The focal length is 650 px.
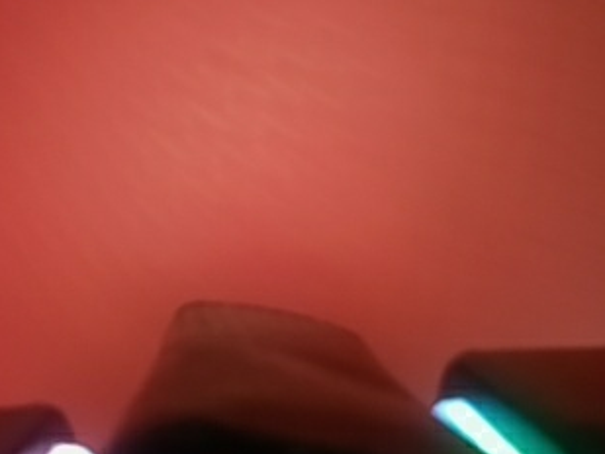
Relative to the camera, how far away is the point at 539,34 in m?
0.14

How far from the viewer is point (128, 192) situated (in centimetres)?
13.6

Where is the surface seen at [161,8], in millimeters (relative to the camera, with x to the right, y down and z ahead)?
(-30, -46, 135)

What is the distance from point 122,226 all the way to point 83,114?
0.99 inches

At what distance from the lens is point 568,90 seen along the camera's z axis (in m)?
0.15

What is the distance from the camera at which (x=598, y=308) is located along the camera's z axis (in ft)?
0.49

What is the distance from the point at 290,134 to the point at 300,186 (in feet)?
0.04

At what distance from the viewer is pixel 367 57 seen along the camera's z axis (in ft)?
0.46

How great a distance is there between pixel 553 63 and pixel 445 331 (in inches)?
2.54

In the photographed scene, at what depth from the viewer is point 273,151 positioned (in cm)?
13.9

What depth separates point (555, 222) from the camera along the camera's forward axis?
0.15 m

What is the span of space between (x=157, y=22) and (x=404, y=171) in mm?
62

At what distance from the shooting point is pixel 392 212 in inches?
5.64

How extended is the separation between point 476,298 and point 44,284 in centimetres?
9.5

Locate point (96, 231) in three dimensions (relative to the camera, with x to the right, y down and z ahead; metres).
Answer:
(-0.044, 0.001, 0.136)

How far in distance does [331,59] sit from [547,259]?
0.217 ft

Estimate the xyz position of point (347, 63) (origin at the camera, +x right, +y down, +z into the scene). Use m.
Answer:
(0.010, -0.035, 0.140)

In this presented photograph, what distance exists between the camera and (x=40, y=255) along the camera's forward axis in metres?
0.14
